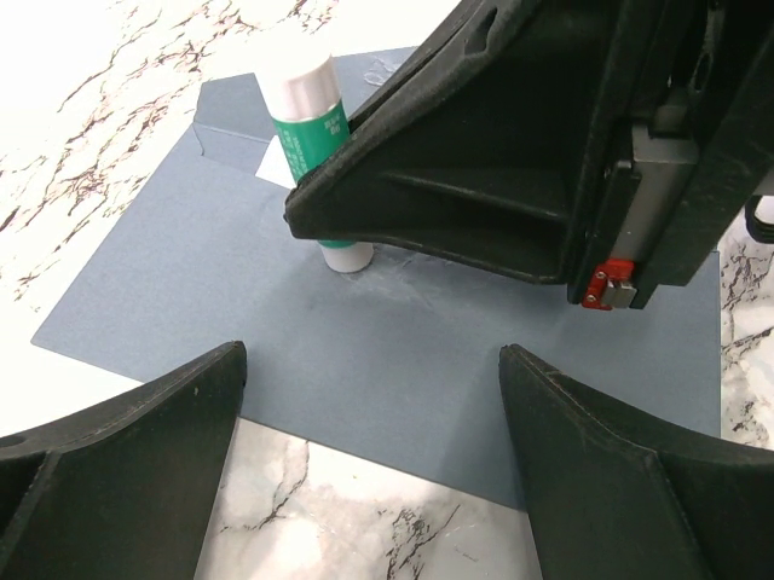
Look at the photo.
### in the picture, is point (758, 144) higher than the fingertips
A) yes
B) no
A

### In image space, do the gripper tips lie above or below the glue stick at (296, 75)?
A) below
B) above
A

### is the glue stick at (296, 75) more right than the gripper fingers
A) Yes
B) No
B

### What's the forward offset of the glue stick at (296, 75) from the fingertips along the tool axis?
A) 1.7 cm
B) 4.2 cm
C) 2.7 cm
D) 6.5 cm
C

